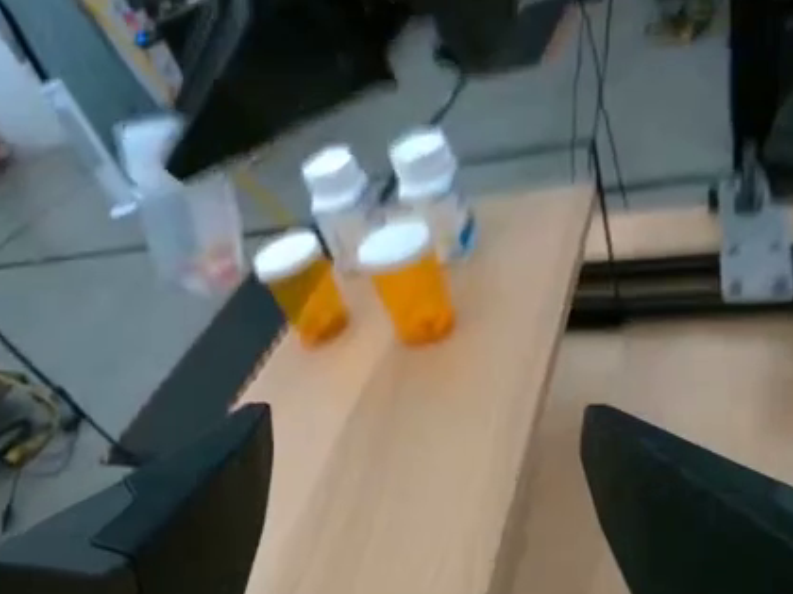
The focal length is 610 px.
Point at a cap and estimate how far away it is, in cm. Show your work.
Pixel: (337, 180)
Opposite edges: (307, 185), (362, 170)
Apparent span = sqrt((362 - 307)**2 + (185 - 170)**2) = 57 px
Actual span ~ 4.1 cm
Depth = focal length * actual span / apparent span = 610 * 4.1 / 57 = 43.9 cm
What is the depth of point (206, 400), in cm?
214.1
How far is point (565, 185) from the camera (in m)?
0.463
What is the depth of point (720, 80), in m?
2.531
